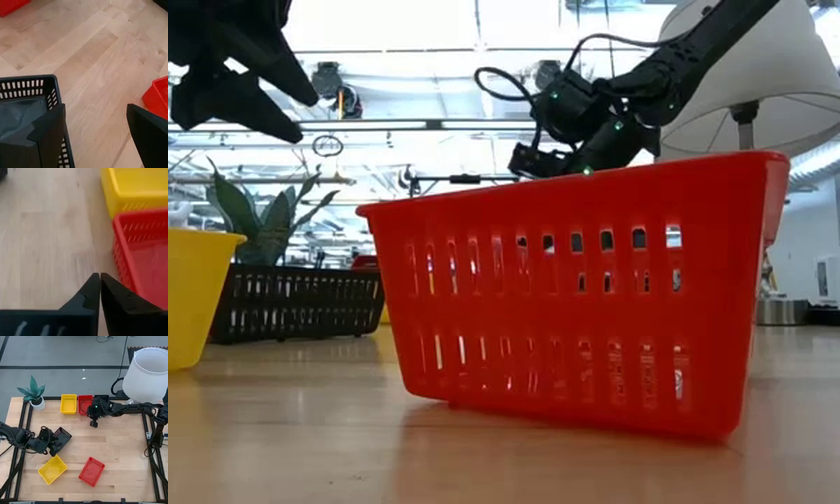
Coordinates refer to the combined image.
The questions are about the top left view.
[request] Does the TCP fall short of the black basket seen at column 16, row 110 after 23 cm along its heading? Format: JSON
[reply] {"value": false}
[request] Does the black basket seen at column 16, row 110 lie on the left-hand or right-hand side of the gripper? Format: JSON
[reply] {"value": "left"}
